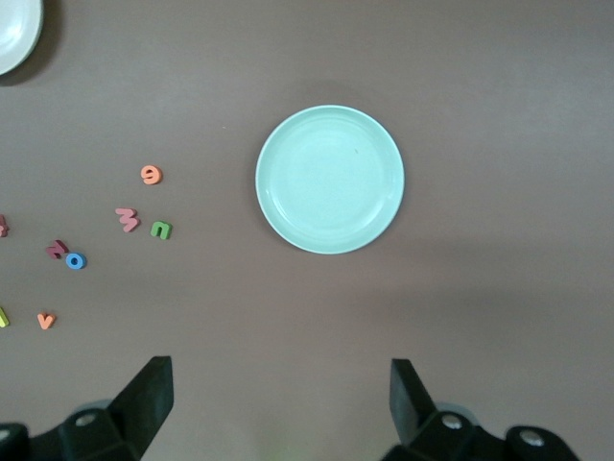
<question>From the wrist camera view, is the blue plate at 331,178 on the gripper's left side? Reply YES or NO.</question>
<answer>NO.</answer>
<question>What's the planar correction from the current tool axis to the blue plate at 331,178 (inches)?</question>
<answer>Right: 1.8 in, up: 3.7 in.</answer>
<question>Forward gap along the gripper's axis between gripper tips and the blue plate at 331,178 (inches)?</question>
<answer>14.5 in.</answer>
